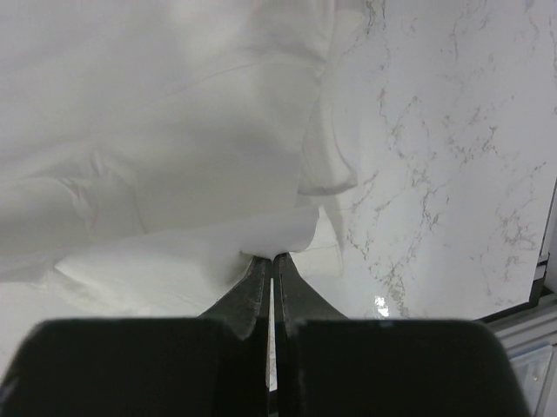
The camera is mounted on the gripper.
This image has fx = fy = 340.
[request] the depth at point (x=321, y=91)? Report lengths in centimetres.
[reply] ~26.2 centimetres
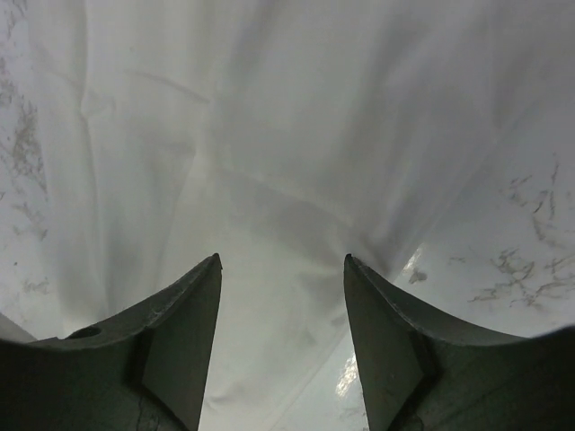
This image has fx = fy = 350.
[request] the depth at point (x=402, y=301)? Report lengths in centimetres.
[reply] ~9.5 centimetres
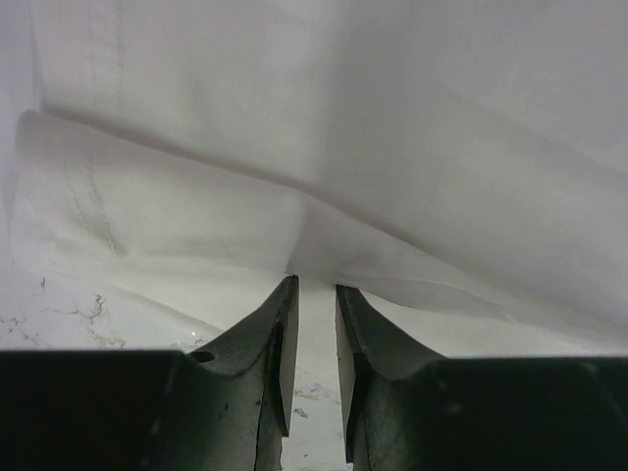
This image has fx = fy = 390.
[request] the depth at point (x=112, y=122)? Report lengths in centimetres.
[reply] ~12.8 centimetres
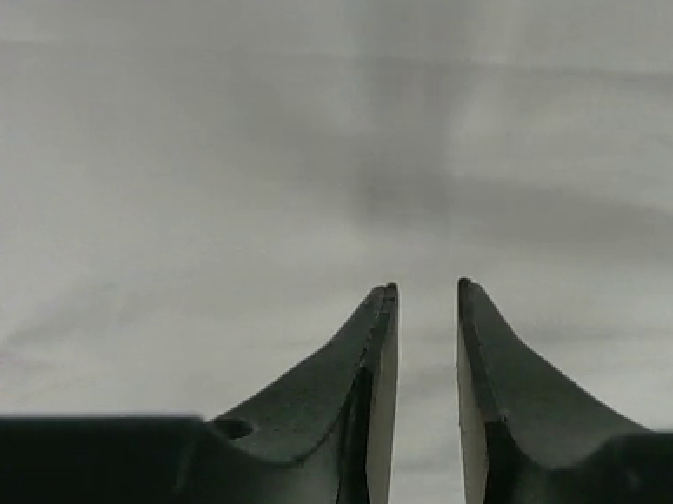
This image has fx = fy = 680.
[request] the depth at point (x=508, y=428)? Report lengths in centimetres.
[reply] ~7.4 centimetres
